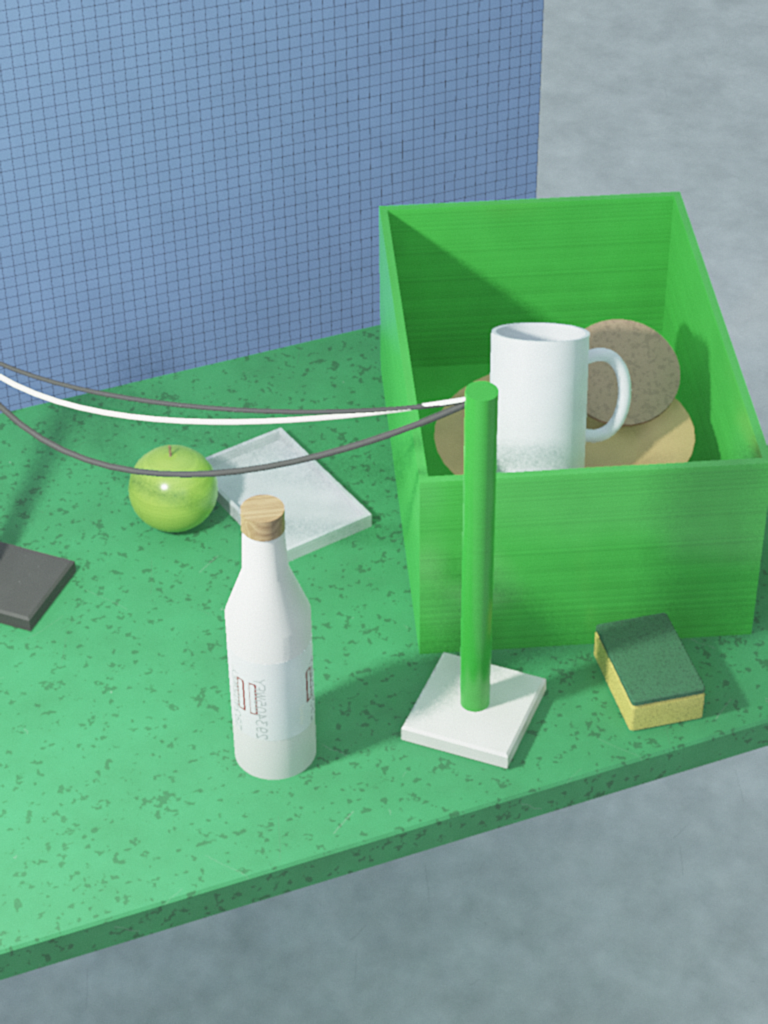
The camera sees the sponge @ (649, 671) at a depth of 171 cm.
A straight line from the tray @ (297, 486) to the sponge @ (649, 671) would be 38 cm long.
Looking through the camera, the bottle @ (270, 651) is about 159 cm away.
The vector from the coaster @ (642, 367) to the bottle @ (270, 651) has a length of 46 cm.
Along the camera's viewing axis, point (456, 694) is 171 cm out.
From the look of it, point (407, 1008) is 226 cm from the camera.
Between the tray @ (297, 486) and point (366, 287), the one that lies farther from the camera is point (366, 287).
The 3D distance between point (456, 694) and point (668, 578) comes to 19 cm.
